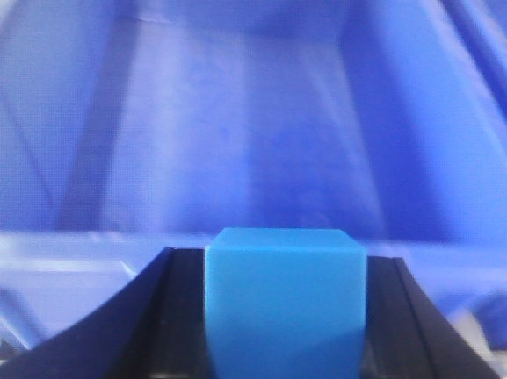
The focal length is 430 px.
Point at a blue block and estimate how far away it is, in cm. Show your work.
Pixel: (286, 289)
Opposite edges: (204, 315), (364, 318)
Apparent size = √((364 − 204)² + (318 − 315)²) = 160 px
Real size ≈ 3.3 cm
Distance = focal length × real size / apparent size = 430 × 3.3 / 160 = 8.9 cm
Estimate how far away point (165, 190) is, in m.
0.42
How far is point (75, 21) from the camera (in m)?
0.42
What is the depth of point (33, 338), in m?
0.27
